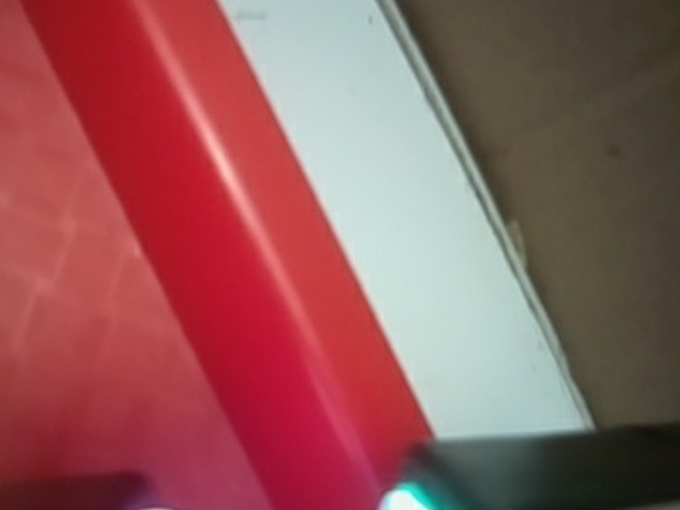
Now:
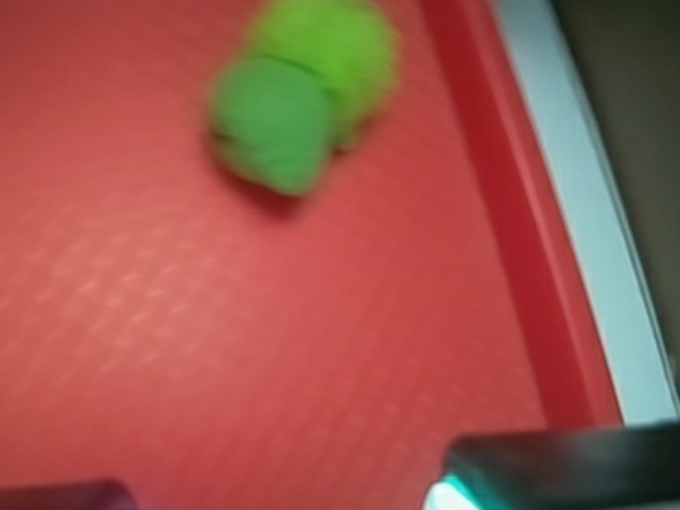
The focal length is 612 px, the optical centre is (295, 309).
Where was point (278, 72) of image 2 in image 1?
out of view
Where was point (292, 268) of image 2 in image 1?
out of view
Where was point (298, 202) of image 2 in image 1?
out of view
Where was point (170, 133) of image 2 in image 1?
out of view
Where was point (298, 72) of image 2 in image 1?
out of view
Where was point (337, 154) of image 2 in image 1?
out of view
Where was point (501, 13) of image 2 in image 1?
out of view
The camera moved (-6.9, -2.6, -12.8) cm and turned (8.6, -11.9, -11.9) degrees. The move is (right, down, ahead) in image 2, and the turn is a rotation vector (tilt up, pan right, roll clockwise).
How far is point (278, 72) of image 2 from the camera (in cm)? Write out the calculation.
Same point in image 1: out of view, so can't triangulate
Estimated depth ≈ 16.3 cm
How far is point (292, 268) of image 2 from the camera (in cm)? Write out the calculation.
Same point in image 1: out of view, so can't triangulate
Estimated depth ≈ 18.4 cm
